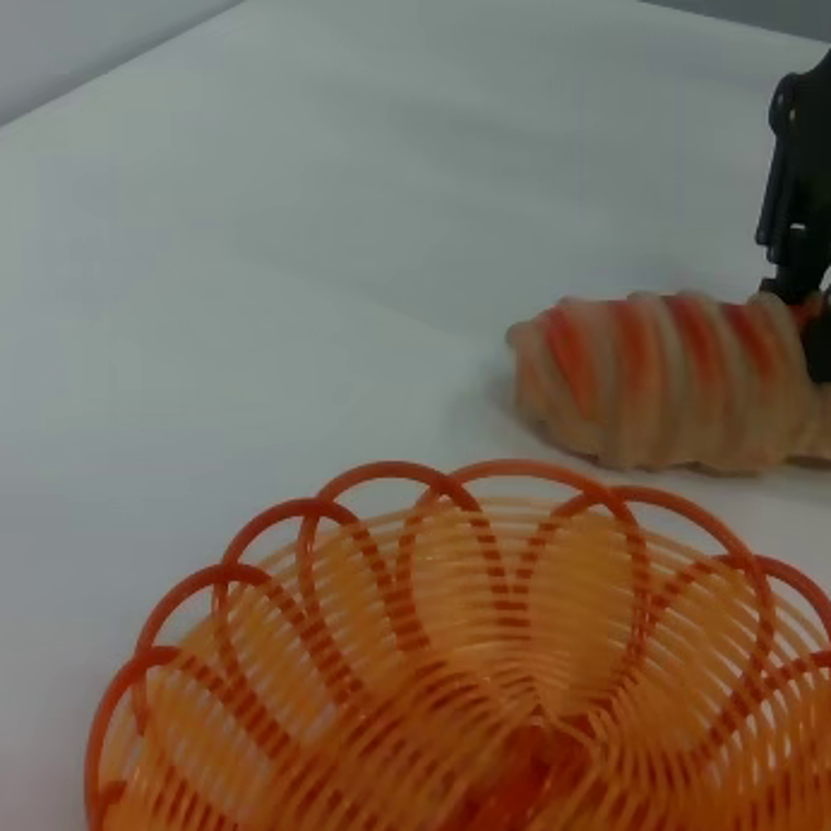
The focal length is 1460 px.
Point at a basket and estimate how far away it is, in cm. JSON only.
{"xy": [488, 731], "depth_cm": 30.4}
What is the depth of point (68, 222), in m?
0.514
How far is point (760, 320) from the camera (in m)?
0.399
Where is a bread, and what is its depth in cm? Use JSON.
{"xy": [656, 380], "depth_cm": 39.1}
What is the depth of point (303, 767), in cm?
29.3
